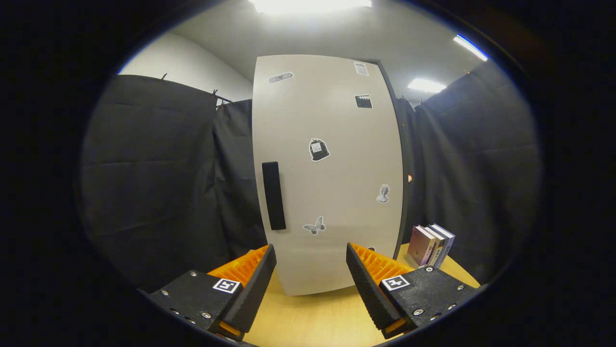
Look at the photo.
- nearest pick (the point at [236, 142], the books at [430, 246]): books at [430, 246]
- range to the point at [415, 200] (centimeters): 104.8
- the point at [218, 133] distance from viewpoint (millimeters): 997
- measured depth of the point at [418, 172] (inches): 42.4
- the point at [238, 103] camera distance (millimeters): 1156
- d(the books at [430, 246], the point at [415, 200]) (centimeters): 72.7
